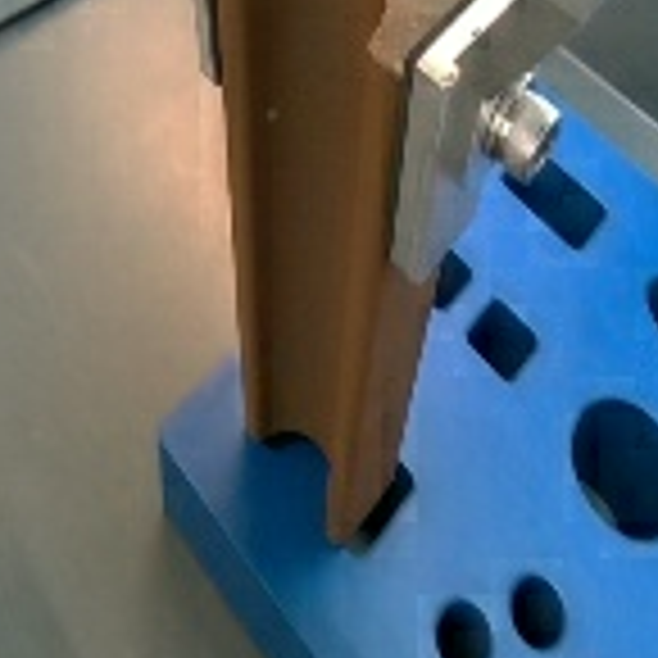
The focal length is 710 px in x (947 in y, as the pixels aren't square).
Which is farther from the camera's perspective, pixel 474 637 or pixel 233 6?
pixel 474 637

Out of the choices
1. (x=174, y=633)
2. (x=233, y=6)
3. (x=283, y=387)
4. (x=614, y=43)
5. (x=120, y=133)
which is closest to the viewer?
(x=233, y=6)

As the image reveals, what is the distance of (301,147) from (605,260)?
0.643ft

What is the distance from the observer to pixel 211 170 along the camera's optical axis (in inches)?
14.40

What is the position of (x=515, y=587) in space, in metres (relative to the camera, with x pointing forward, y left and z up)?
(0.242, -0.062, -0.064)

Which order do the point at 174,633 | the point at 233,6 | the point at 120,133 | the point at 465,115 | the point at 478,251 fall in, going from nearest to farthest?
the point at 465,115, the point at 233,6, the point at 174,633, the point at 478,251, the point at 120,133

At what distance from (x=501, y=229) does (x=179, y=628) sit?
179 mm

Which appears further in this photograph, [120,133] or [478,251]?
[120,133]

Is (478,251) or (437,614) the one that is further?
(478,251)

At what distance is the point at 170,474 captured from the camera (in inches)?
9.93

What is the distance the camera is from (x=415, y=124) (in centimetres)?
11.2

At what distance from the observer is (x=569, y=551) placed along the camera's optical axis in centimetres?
24.7

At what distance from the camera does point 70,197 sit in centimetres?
34.5

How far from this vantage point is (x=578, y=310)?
29.3 centimetres

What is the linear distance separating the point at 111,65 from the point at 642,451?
30.5cm

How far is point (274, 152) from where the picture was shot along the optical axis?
15.9 cm

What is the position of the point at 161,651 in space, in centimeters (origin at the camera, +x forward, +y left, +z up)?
(26.3, 6.2, -8.9)

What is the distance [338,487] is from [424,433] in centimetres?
6.6

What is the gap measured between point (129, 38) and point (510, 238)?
0.776ft

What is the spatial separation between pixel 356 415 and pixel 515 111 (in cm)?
7.8

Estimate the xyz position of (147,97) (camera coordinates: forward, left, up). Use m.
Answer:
(0.381, 0.100, 0.096)

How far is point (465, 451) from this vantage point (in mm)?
258

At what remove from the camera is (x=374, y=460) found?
0.20m
